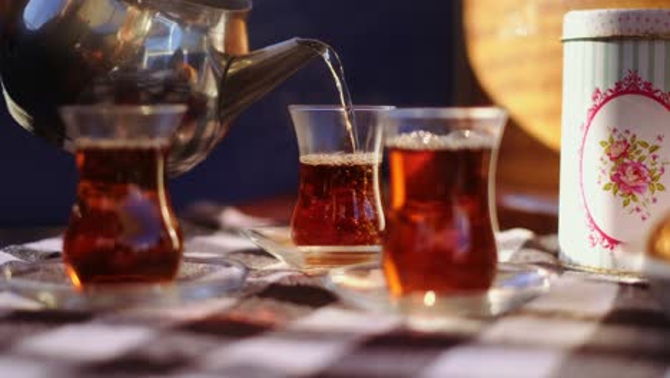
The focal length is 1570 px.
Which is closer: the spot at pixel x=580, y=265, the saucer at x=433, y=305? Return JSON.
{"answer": "saucer at x=433, y=305"}

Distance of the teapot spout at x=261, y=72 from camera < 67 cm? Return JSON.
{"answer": false}

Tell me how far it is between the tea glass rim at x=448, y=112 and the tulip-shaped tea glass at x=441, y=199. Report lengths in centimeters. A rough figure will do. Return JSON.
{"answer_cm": 4}

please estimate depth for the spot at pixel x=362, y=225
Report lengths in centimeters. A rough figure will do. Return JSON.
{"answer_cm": 86}

